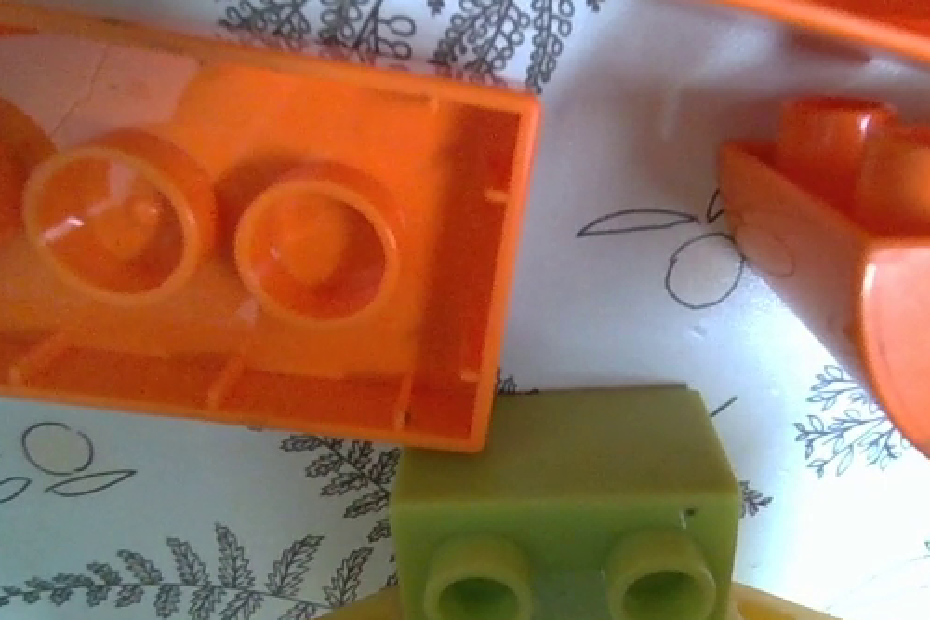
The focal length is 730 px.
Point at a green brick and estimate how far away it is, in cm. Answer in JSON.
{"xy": [564, 546], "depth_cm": 6.7}
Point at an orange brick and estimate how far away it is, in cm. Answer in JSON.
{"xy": [231, 239], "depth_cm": 6.1}
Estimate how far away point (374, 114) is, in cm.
5.7
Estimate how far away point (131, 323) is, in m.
0.063
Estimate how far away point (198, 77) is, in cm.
5.6
